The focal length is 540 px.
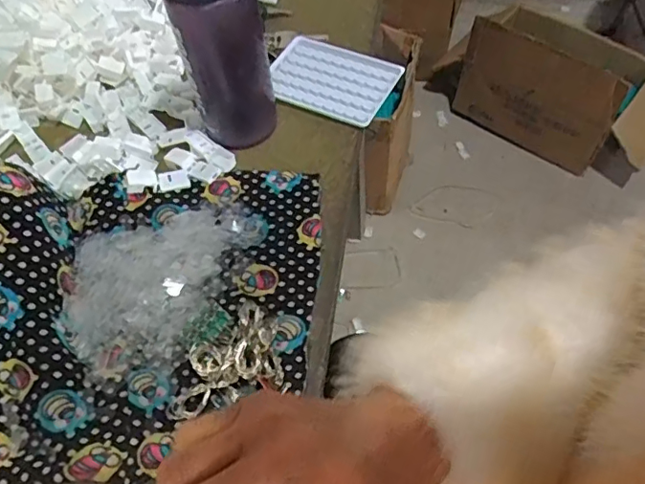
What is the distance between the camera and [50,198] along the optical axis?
45.2 centimetres

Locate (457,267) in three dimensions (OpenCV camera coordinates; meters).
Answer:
(0.315, 0.059, 1.247)

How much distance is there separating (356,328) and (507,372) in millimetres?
942

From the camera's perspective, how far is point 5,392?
1.252 ft

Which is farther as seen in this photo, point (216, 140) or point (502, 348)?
point (216, 140)

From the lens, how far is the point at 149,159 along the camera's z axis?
0.507 m

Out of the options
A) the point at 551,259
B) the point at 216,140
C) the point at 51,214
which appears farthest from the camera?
the point at 216,140

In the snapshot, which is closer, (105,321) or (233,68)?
(105,321)

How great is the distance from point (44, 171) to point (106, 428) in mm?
269

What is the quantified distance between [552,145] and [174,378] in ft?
3.940

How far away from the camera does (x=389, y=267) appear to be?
4.059 ft

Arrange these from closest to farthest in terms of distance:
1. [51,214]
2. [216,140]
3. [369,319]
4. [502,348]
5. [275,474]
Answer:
[275,474] < [502,348] < [51,214] < [216,140] < [369,319]

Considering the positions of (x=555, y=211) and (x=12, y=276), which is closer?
(x=12, y=276)

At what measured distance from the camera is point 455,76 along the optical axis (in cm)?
156.3

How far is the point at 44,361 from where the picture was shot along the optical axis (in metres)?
0.377

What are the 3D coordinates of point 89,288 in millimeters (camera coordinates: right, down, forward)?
(-185, 37, 427)

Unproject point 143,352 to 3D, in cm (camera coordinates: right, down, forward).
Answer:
(-13.4, 8.3, 40.1)

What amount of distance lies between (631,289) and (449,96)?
1.334 m

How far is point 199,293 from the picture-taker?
425 mm

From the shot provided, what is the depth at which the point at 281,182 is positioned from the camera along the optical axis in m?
0.485

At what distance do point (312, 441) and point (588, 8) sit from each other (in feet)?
5.798

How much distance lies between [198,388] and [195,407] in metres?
0.016

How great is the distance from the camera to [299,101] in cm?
54.3
